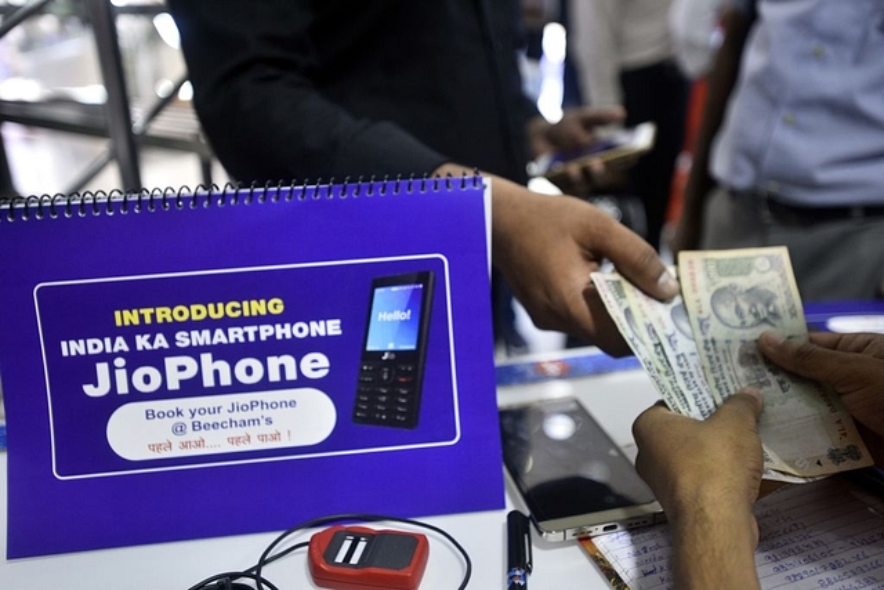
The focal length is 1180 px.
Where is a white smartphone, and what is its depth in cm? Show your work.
Location: (572, 471)
Edges: (502, 408), (636, 527)
Apparent size = √((636 - 502)² + (527 - 408)²) = 179 px
Physical size ≈ 11.0 cm
Distance = focal length × physical size / apparent size = 1180 × 11.0 / 179 = 72.5 cm
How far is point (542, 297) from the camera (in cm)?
75.9
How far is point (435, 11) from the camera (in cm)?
89.8
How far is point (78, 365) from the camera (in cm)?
68.0
